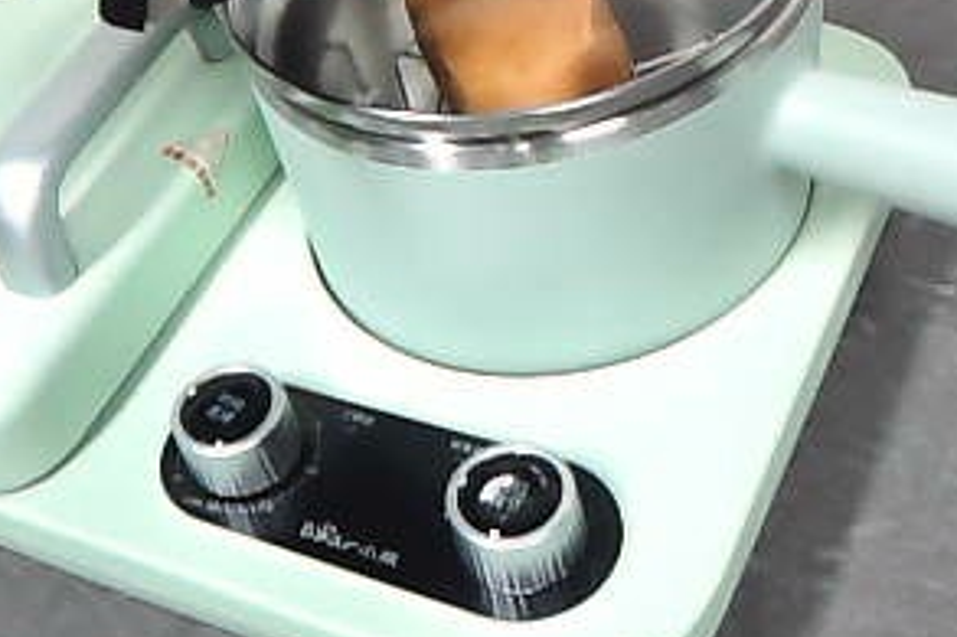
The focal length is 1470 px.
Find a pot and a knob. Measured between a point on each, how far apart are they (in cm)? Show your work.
Pot: pixel (566, 236), depth ≈ 36.6 cm
Knob: pixel (514, 507), depth ≈ 36.0 cm
Offset in the image plane ≈ 6.8 cm
Depth offset = 36.6 - 36.0 = 0.6 cm
Straight-line distance = √(offset in the image plane² + depth offset²) = √(6.8² + 0.6²) = 6.8 cm
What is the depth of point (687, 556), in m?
0.36
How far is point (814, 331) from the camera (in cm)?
39.5
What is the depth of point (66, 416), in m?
0.42
